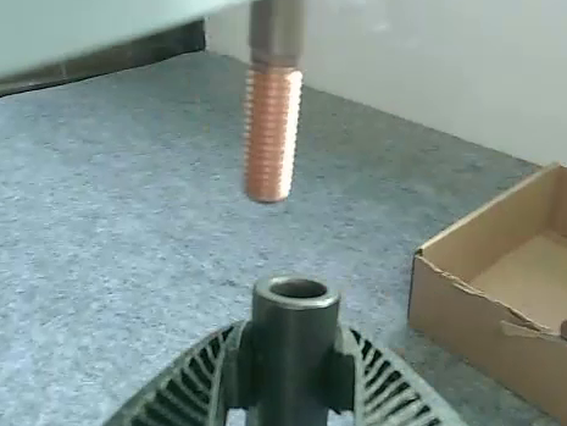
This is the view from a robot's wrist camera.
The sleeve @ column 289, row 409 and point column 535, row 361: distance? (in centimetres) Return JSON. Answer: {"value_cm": 17.5}
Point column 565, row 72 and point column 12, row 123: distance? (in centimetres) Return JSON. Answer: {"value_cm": 51.3}
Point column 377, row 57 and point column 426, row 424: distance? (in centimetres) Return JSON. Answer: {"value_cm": 52.9}
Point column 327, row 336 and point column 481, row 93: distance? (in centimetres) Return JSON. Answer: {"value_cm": 44.4}
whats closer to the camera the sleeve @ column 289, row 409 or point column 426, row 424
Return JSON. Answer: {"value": "point column 426, row 424"}
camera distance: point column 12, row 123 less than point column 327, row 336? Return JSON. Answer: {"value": false}
